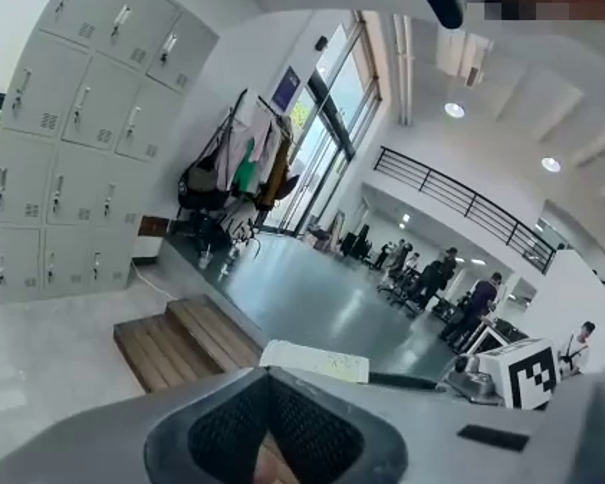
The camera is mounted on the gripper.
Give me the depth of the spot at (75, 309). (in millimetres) 859
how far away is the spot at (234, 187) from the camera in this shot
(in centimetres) 195.0
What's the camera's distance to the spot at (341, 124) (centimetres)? 477.7
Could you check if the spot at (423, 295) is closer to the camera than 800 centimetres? Yes.
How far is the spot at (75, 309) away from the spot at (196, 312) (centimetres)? 81.8
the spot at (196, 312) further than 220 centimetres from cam No.
